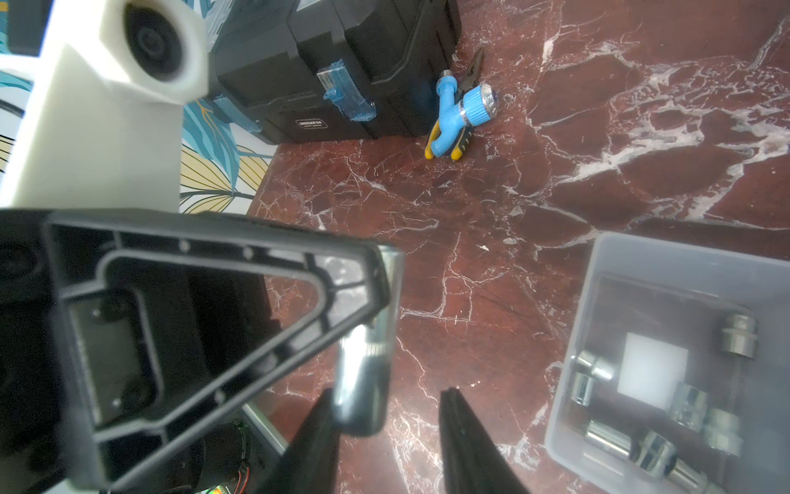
Getting the fingertips onto the socket seen at x=368, y=364 requires moving 6 mm to the left, 28 mm up and 10 mm back.
Relative to the camera, the blue hose nozzle seen at x=459, y=113 sits at a depth of 328 mm.
From the hand's current position, the blue hose nozzle seen at x=459, y=113 is to the right.
To bring the jaws onto the blue hose nozzle seen at x=459, y=113 vertically in the wrist view, the gripper should travel 69 mm up.
